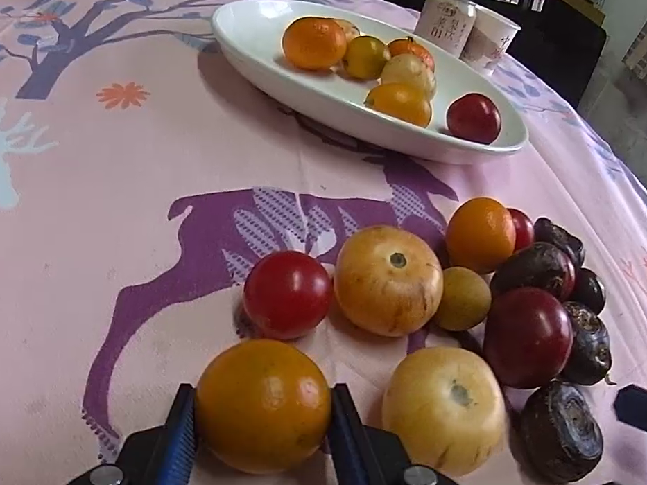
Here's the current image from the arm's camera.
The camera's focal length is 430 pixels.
What's the red tomato at (288, 287)'s width?
Answer: 3.0 centimeters
Compute the depth of the orange at (261, 397) in camera coordinates.
Answer: 10.0 centimeters
I want to know how far the big yellow fruit at (442, 400) is from the orange at (261, 397).
Answer: 5.6 centimeters
Pick the nearer of the red tomato at (288, 287) and the white plate at (250, 28).
Answer: The red tomato
Planning a pinch grasp: is the orange at (261, 397) narrower than the 2 centimeters finger gap? (Y/N)
Answer: N
